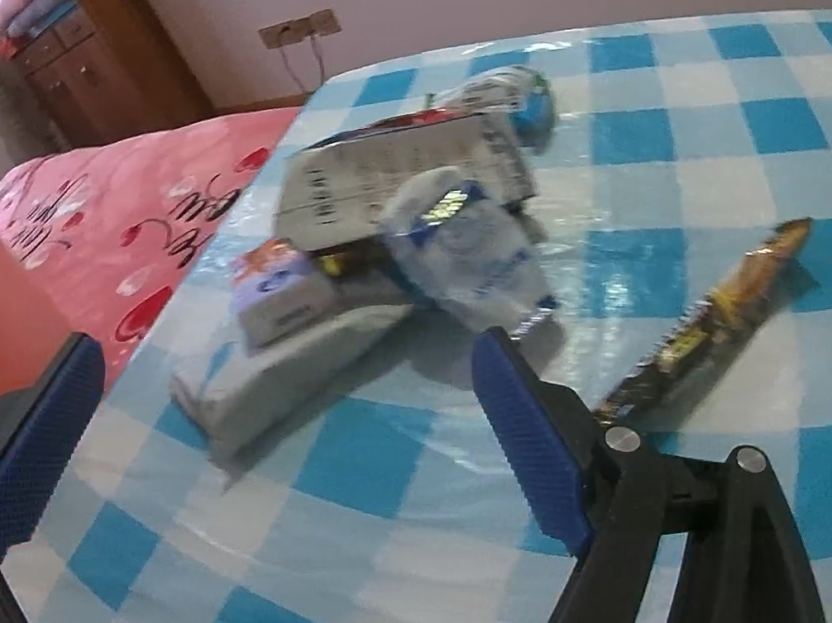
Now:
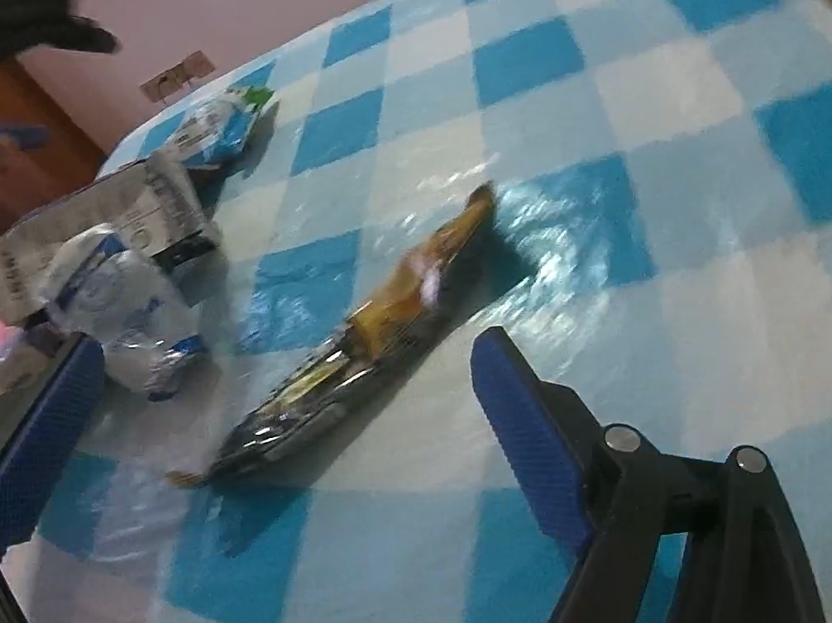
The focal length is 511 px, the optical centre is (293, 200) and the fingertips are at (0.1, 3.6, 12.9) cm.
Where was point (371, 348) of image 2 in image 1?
[728, 322]
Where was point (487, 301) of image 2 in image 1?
[789, 300]
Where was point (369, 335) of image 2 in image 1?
[726, 312]
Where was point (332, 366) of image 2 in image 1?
[701, 333]
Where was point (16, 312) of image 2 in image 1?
[319, 238]
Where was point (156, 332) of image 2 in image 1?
[521, 285]
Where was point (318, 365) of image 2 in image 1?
[689, 331]
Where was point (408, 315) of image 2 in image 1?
[748, 300]
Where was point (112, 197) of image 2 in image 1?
[448, 142]
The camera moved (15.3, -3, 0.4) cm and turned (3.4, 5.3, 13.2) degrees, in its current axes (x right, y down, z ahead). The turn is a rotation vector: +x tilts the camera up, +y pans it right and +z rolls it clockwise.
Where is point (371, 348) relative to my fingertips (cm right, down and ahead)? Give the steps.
In image 1: (728, 322)
Lens distortion: too large to triangulate
Estimated depth ≈ 16.4 cm
Right of the camera ≈ 2.6 cm
Down from the camera ≈ 4.9 cm
Offset = (right, down, depth) − fingertips = (2.6, 4.9, 16.4) − (0.1, 3.6, 12.9) = (2.5, 1.3, 3.5) cm
Would closing now pinch that exact spot? no
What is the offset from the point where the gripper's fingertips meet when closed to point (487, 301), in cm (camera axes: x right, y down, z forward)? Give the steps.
In image 1: (789, 300)
Lens distortion: too large to triangulate
Estimated depth ≈ 16.0 cm
Right of the camera ≈ 6.5 cm
Down from the camera ≈ 3.4 cm
Offset = (right, down, depth) − fingertips = (6.5, 3.4, 16.0) − (0.1, 3.6, 12.9) = (6.4, -0.2, 3.1) cm
Would closing now pinch that exact spot? no
